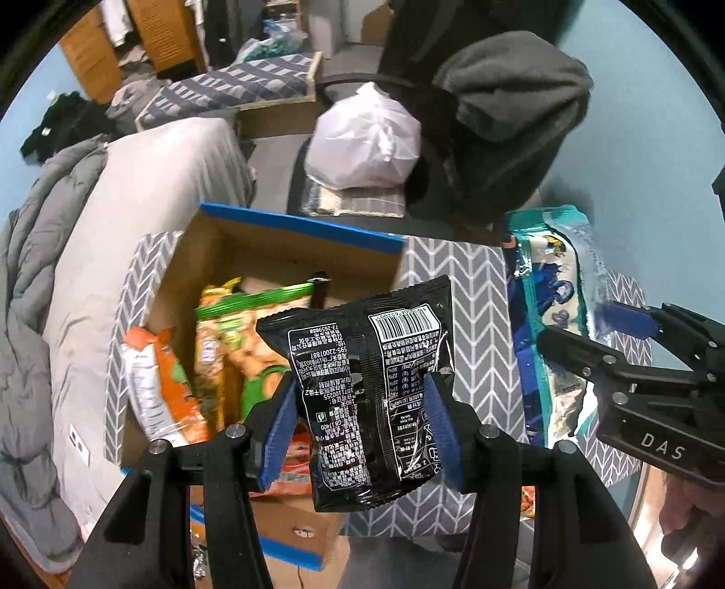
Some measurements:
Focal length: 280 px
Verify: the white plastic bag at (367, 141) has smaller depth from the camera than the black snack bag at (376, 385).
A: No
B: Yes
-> A
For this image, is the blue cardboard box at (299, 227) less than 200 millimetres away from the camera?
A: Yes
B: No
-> B
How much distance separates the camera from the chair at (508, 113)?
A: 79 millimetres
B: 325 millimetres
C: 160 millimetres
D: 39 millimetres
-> B
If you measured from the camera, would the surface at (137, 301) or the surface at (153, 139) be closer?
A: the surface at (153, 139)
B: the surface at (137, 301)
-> B
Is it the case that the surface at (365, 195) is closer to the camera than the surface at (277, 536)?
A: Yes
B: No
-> B
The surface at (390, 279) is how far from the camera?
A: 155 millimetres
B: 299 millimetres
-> B
